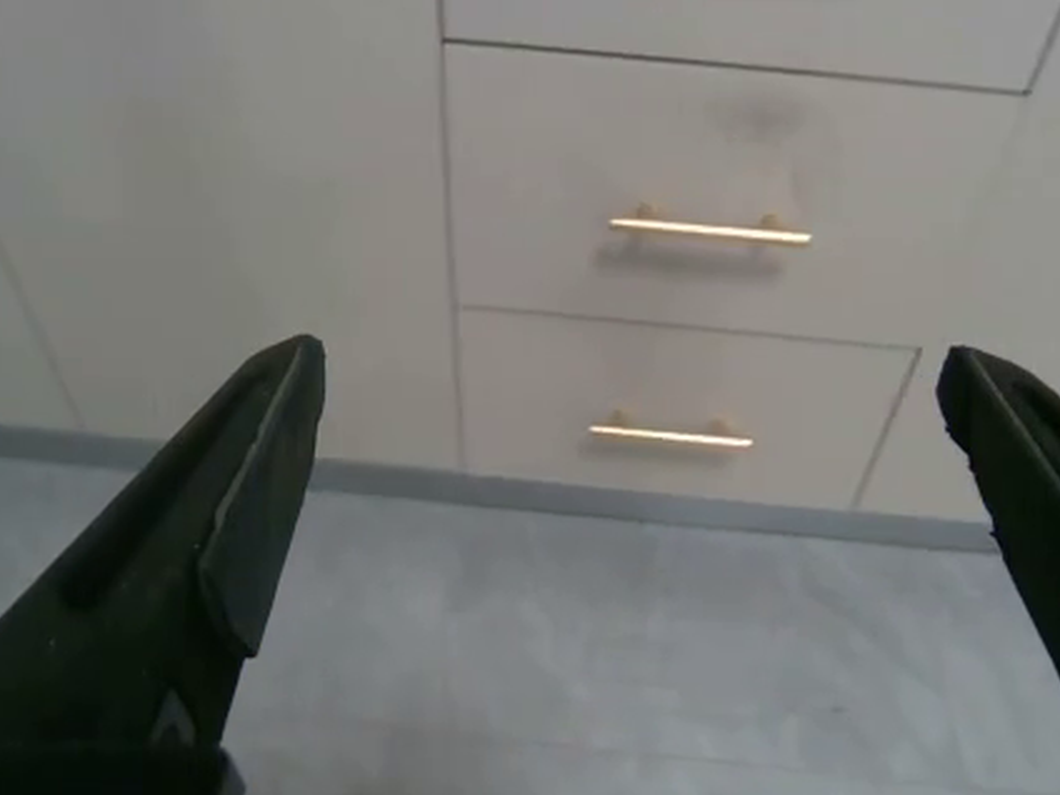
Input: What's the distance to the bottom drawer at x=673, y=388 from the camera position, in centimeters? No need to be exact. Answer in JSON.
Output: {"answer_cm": 72}
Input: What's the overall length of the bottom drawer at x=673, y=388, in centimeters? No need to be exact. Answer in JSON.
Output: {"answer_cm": 37}
